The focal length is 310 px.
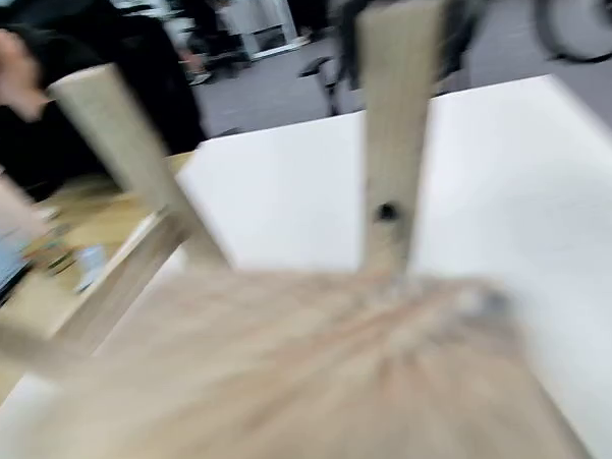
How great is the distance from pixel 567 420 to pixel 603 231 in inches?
7.36

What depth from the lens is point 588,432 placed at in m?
0.17

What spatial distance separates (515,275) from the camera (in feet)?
0.85

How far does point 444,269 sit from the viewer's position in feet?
0.92

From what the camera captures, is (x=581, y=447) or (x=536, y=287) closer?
(x=581, y=447)

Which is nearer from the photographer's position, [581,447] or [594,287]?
[581,447]

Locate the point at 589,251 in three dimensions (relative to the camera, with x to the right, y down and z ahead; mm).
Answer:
(247, 19, 259)

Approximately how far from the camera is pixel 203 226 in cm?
24.0

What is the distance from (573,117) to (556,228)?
0.23 m

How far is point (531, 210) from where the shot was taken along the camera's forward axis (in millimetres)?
310

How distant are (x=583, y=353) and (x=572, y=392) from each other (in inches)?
1.26

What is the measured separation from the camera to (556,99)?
45.4cm

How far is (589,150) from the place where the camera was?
14.14 inches

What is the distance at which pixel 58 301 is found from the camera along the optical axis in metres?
0.38

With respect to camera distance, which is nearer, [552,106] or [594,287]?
[594,287]

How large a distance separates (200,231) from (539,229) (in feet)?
1.01

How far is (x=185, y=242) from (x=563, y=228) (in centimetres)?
33.8

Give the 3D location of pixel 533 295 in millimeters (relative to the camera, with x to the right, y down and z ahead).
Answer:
(185, 54, 241)

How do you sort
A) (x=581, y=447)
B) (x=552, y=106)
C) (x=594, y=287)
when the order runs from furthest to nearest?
(x=552, y=106) > (x=594, y=287) > (x=581, y=447)

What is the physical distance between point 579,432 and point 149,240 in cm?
29.3

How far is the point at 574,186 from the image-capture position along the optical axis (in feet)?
1.05

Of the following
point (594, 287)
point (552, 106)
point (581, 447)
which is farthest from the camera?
point (552, 106)

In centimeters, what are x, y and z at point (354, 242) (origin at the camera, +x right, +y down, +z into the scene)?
(5.3, 1.5, 33.2)
